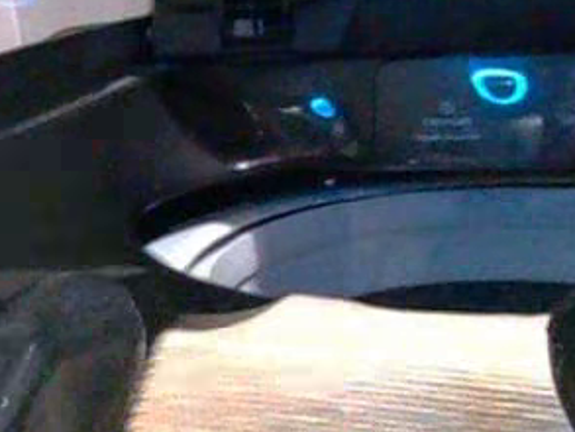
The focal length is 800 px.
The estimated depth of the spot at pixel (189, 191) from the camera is 58 centimetres.
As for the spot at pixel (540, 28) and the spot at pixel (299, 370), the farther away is the spot at pixel (540, 28).
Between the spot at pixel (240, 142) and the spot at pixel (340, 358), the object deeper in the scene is the spot at pixel (240, 142).
